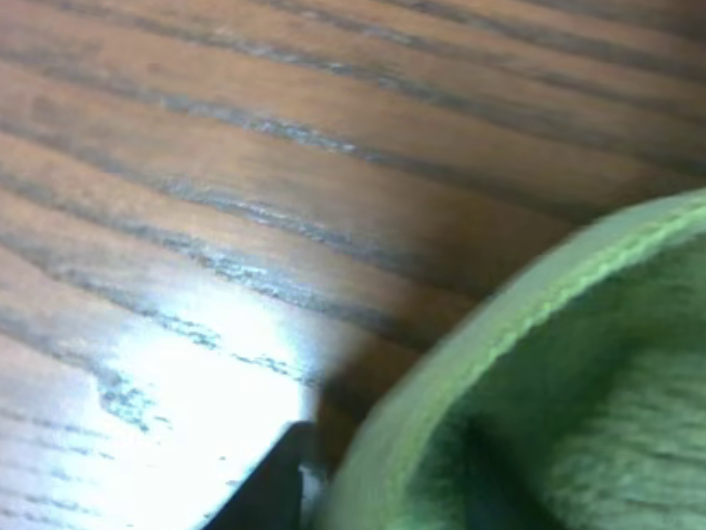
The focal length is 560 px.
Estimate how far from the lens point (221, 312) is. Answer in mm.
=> Roughly 100 mm
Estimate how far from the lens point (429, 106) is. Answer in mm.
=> Roughly 91 mm
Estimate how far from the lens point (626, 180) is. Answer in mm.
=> Roughly 88 mm
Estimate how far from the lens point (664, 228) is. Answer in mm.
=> Roughly 79 mm
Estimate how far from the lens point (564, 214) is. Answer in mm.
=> Roughly 90 mm
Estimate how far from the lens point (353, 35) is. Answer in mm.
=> Roughly 91 mm
